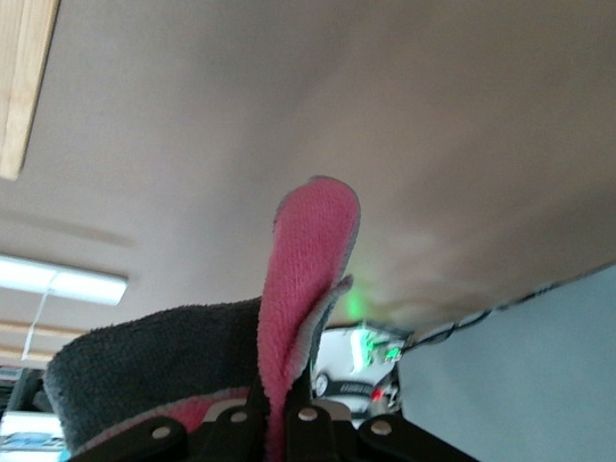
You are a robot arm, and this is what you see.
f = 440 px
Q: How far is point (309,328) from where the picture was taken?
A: approximately 5.7 inches
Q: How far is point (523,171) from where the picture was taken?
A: approximately 20.4 inches
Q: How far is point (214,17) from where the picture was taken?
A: approximately 13.6 inches
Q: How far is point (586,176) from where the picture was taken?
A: approximately 20.7 inches
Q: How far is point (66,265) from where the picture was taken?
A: approximately 29.5 inches
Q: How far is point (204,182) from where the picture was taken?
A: approximately 21.3 inches
